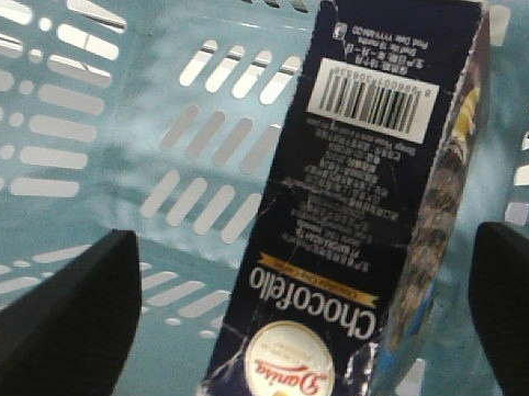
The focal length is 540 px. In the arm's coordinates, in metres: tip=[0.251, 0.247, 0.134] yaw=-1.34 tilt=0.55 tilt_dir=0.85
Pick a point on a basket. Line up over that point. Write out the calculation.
Basket: pixel (133, 22)
Going straight down, the gripper lands at: (323, 259)
Error right in the picture ~ -0.170 m
Error up in the picture ~ 0.115 m
Picture right, in the arm's axes = (cos(yaw), sin(yaw)) = (cos(-1.34), sin(-1.34)) = (0.229, -0.973)
Picture up, in the arm's axes = (-sin(yaw), cos(yaw)) = (0.973, 0.229)
Move = error right * picture right + error up * picture up = -0.170 * (0.229, -0.973) + 0.115 * (0.973, 0.229) = (0.073, 0.192) m
Target = tip + move = (0.251, 0.247) + (0.073, 0.192) = (0.324, 0.439) m
Distance to move = sqrt(0.073**2 + 0.192**2) = 0.205 m
Lined up to begin with (within 0.02 m)? 0.205 >= 0.02, so no
